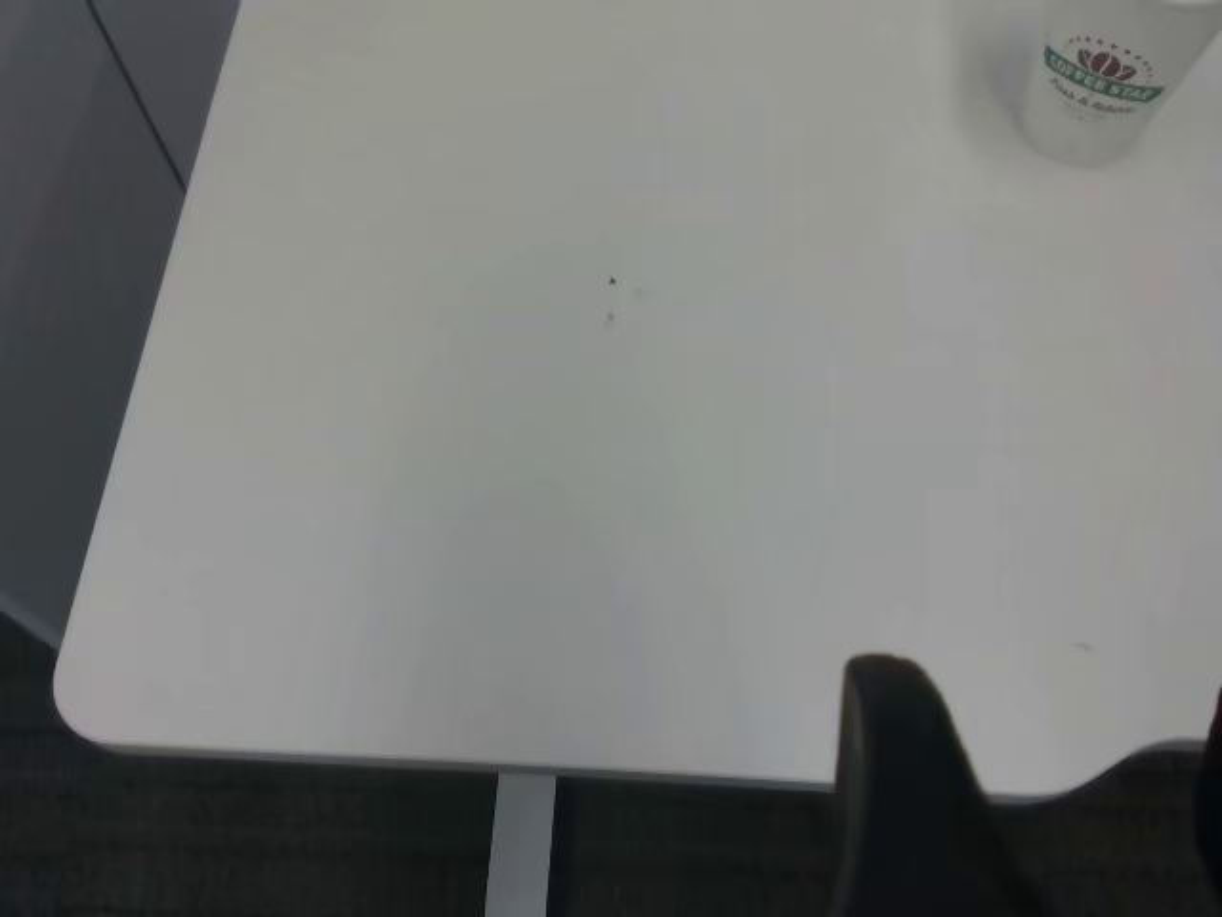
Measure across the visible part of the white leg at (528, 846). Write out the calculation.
Physical span ≈ 5.7 cm
Endpoints: (491, 844), (549, 848)
Span in pixels = sqrt((549 - 491)^2 + (848 - 844)^2) = 58 px
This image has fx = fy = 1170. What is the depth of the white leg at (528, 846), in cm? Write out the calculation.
Depth = focal length * physical span / span in pixels = 1170 * 5.7 / 58 = 115.0 cm
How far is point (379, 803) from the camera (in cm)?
120.5
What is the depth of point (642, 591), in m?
0.50
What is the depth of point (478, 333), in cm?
55.6
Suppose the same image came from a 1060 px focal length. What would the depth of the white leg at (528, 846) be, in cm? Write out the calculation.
Depth = focal length * physical span / span in pixels = 1060 * 5.7 / 58 = 104.2 cm
